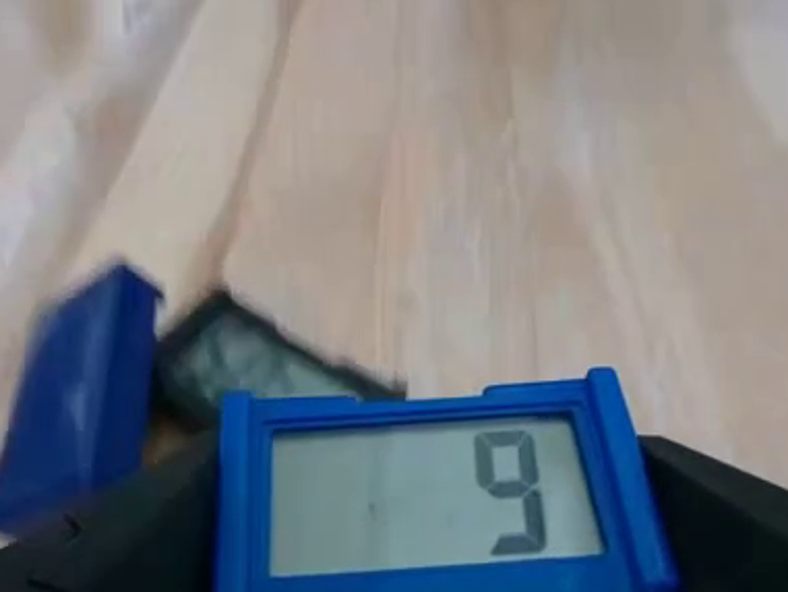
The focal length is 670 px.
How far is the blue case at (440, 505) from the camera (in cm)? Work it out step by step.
True size ~ 5.8 cm
Edges: (220, 519), (647, 492)
Apparent size = sqrt((647 - 220)**2 + (519 - 492)**2) = 428 px
Distance = focal length * true size / apparent size = 670 * 5.8 / 428 = 9.1 cm
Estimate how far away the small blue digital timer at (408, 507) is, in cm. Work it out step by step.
True size ~ 5.8 cm
Edges: (220, 519), (647, 492)
Apparent size = sqrt((647 - 220)**2 + (519 - 492)**2) = 428 px
Distance = focal length * true size / apparent size = 670 * 5.8 / 428 = 9.1 cm
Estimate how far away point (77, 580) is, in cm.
6.0
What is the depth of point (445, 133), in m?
0.247
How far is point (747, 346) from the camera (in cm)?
18.5
